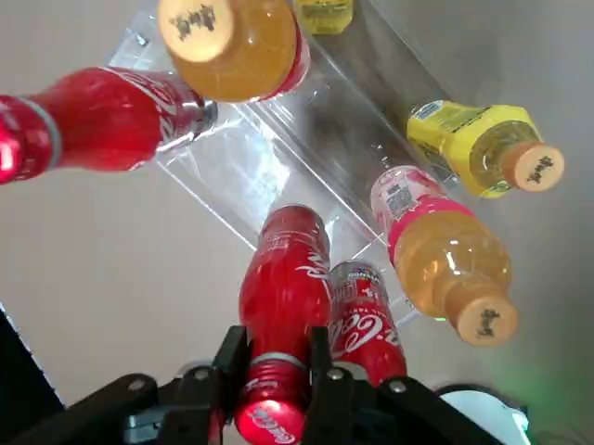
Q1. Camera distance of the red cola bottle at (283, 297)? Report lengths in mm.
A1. approx. 158 millimetres

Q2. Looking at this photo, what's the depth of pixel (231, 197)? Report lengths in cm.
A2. approx. 40.6 centimetres

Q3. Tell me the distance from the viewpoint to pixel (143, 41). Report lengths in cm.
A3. approx. 25.1 centimetres

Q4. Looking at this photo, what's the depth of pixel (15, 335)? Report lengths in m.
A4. approx. 0.600 metres

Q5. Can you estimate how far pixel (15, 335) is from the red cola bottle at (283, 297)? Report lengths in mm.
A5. approx. 663 millimetres

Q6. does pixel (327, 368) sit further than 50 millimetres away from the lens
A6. yes

